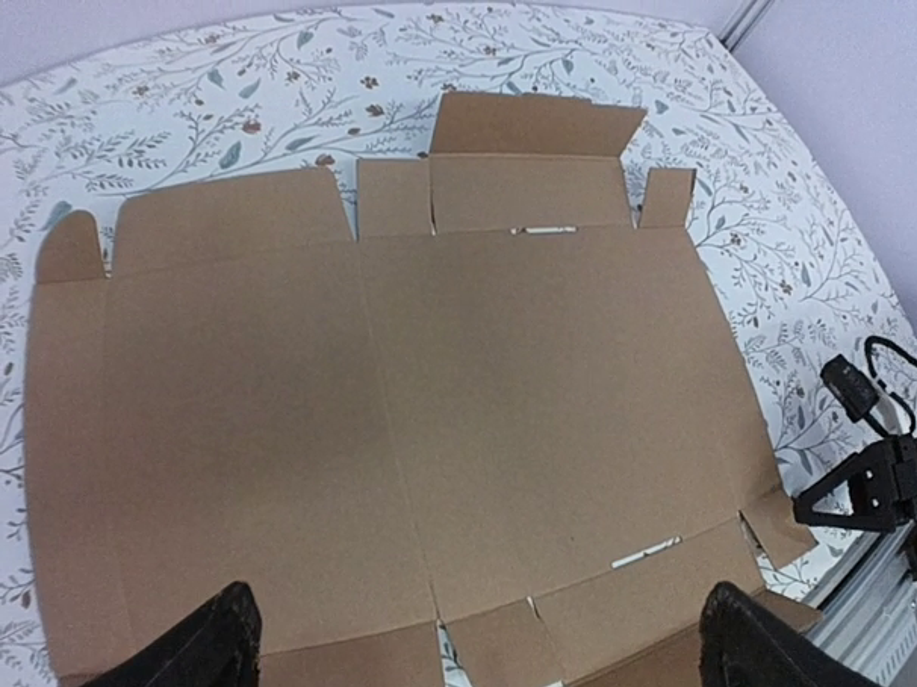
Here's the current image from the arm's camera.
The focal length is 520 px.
Does the cardboard located at <418, 424> lie on the left-hand or right-hand side of the gripper? Answer: For the cardboard located at <418, 424>, it's left.
Determine the axial distance between the fingertips and the cardboard located at <418, 424>. A rough figure will do. Answer: Around 8 inches forward.
